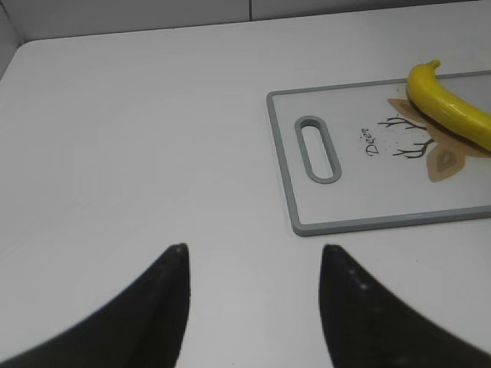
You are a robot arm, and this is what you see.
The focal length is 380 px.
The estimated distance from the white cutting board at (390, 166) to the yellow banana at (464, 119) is 99 mm.
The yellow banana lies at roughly 429 mm from the camera.
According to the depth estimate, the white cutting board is 424 mm from the camera.
